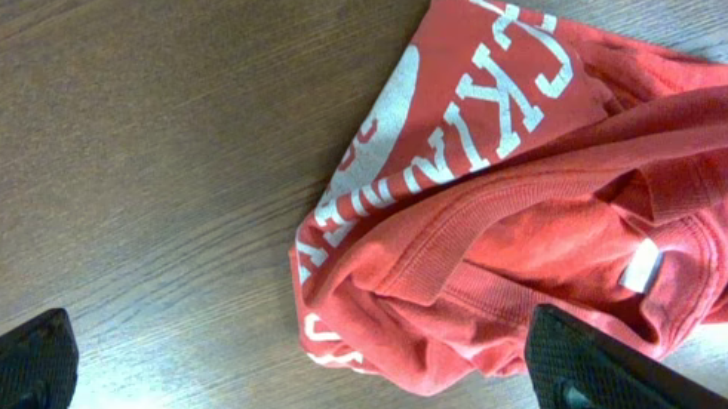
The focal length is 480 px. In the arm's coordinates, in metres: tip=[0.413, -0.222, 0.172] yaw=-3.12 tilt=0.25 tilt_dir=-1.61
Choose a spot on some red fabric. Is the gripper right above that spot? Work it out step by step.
Red fabric: pixel (562, 144)
Going straight down, the gripper lands at: (298, 155)
Offset right in the picture ≈ 0.110 m
Offset up in the picture ≈ 0.020 m
Picture right, in the arm's axes = (cos(yaw), sin(yaw)) = (cos(-3.12), sin(-3.12)) = (-1.000, -0.022)
Picture up, in the arm's axes = (-sin(yaw), cos(yaw)) = (0.022, -1.000)
Move = offset right × picture right + offset up × picture up = 0.110 × (-1.000, -0.022) + 0.020 × (0.022, -1.000) = (-0.110, -0.022) m
New position = tip + move = (0.413, -0.222) + (-0.110, -0.022) = (0.303, -0.244) m
Distance to move = √((-0.110)² + (-0.022)²) = 0.112 m
Lined up (within 0.02 m)? 0.112 ≥ 0.02, so no
